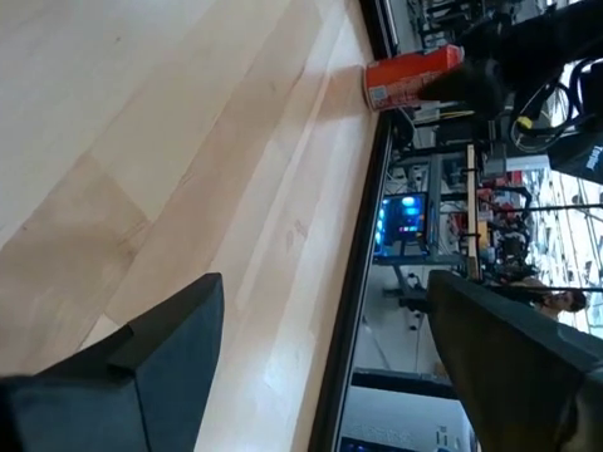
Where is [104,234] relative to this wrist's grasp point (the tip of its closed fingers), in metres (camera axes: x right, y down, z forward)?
(-0.091, -0.015, 0.069)

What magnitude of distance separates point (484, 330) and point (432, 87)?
46.2 centimetres

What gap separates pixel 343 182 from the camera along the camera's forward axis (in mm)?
469

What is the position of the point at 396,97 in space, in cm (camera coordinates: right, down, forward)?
(12.0, -16.4, 53.4)

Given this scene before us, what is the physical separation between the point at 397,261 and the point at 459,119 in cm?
126.1

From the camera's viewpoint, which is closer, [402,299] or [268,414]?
[268,414]

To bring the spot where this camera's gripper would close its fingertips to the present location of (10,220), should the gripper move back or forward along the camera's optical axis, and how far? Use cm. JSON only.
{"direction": "forward", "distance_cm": 3.1}

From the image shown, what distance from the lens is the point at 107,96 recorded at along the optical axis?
0.595 ft

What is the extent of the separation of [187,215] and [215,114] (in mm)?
70

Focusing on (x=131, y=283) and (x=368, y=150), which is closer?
(x=131, y=283)

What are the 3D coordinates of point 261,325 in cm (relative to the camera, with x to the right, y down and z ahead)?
(-2.9, 7.3, 29.9)

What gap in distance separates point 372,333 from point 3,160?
3211 millimetres

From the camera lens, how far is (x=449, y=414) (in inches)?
38.74

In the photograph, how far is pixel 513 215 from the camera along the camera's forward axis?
3.294m

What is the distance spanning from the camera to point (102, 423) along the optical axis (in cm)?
4.9

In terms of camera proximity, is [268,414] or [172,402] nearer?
[172,402]

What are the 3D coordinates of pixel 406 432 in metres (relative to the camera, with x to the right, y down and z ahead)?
(0.256, 0.507, 1.022)

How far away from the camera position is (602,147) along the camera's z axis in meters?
2.756

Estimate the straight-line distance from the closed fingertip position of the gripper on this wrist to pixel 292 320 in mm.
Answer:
239

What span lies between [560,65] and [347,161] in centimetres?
23.5

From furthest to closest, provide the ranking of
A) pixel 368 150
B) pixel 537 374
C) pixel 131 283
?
pixel 368 150 > pixel 131 283 > pixel 537 374

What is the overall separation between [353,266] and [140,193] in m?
0.296

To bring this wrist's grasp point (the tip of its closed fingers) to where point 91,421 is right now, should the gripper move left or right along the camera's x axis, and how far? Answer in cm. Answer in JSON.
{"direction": "left", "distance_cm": 2.9}

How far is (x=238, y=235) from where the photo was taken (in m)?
0.275

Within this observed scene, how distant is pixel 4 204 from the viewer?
0.139 meters

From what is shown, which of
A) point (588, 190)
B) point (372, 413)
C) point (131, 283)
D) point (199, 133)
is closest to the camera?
point (131, 283)

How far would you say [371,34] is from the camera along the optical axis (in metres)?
0.604
